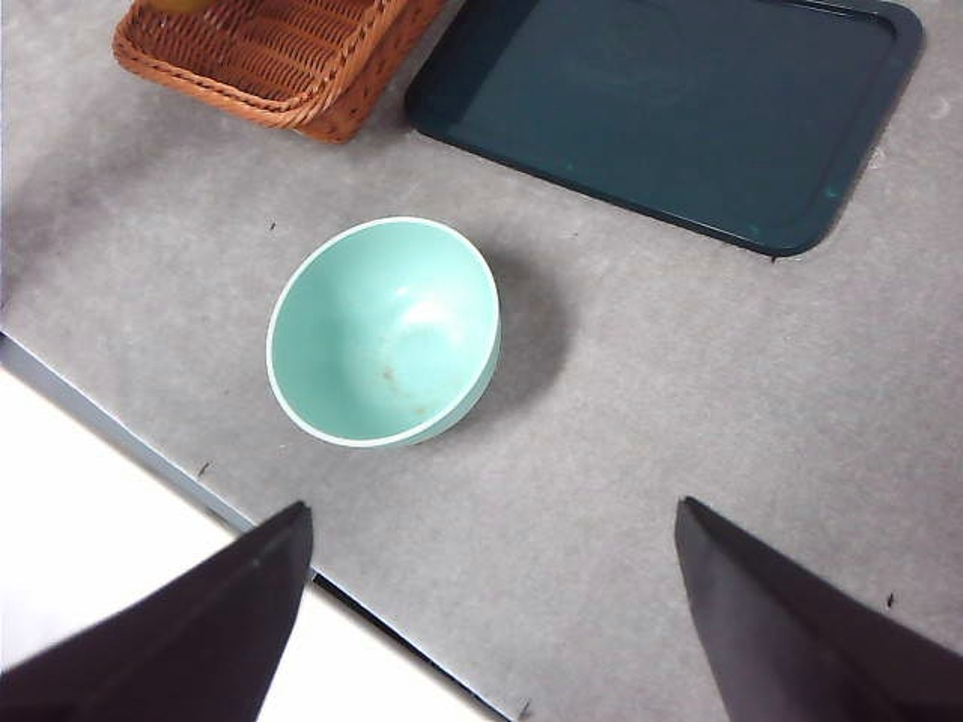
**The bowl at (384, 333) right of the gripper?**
Nope

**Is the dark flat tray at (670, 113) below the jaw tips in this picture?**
Nope.

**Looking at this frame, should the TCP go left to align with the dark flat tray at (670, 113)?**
Nope

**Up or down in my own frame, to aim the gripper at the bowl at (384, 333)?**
It's down in the gripper's frame.

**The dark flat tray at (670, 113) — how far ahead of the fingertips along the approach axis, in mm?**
Around 306 mm forward.

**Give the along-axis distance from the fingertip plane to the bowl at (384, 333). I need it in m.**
Looks like 0.258 m.

